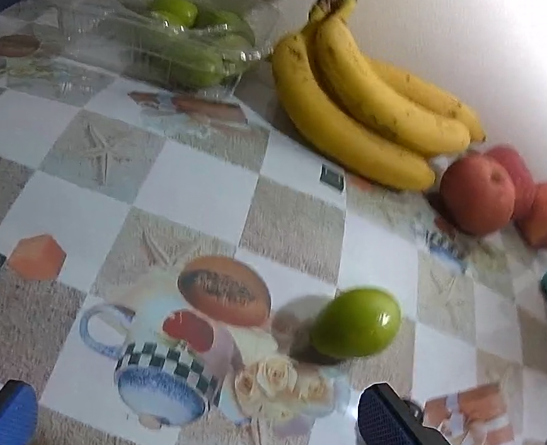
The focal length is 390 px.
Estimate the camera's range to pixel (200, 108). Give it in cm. Estimated at 29.6 centimetres.
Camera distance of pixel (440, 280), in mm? Close to 283 millimetres.
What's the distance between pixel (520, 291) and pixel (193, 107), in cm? Estimated: 35.1 centimetres.
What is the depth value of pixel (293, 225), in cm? 25.4 centimetres, roughly.
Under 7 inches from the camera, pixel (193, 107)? no
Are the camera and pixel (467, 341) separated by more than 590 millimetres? no
